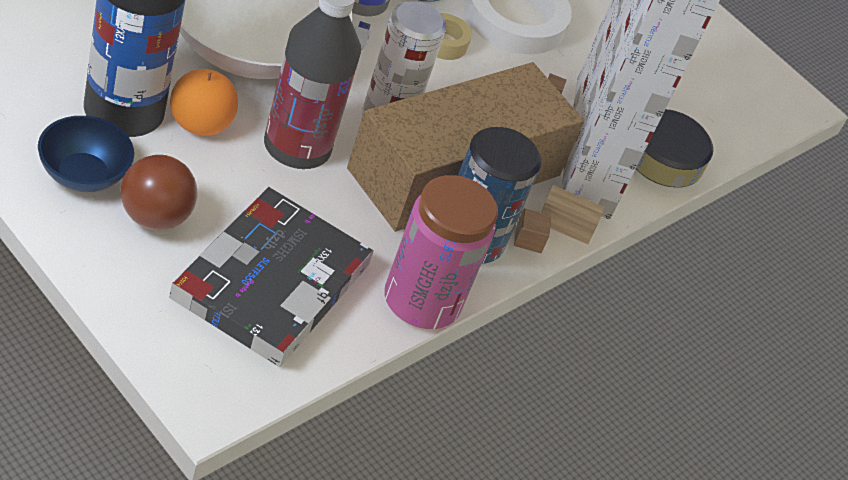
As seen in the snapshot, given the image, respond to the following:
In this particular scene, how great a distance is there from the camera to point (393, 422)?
227.3 centimetres

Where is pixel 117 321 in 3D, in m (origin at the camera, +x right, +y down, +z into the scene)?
(-0.257, 0.068, 1.339)

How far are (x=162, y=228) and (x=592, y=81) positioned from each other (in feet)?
1.513

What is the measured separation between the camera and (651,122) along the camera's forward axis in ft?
4.817

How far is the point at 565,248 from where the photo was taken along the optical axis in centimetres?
152.5

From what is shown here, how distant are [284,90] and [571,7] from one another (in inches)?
17.77

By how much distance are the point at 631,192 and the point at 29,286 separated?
102.8 cm

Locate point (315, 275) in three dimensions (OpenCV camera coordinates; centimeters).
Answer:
(-9.5, 3.1, 139.7)

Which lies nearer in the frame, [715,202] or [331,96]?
[331,96]

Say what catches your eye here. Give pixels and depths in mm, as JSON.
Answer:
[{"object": "USB stick", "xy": [363, 33], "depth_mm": 1645}, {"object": "ball", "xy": [159, 192], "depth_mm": 1367}]

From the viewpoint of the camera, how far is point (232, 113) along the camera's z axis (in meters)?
1.483

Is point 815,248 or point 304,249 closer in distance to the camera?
point 304,249

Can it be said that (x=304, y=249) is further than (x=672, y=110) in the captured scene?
No

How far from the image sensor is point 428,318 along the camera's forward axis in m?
1.398

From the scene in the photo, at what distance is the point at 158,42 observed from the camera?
1.401 meters

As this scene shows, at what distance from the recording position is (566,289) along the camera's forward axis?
8.290 ft

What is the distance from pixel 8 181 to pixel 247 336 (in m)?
0.264

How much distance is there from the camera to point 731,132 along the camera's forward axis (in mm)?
1700
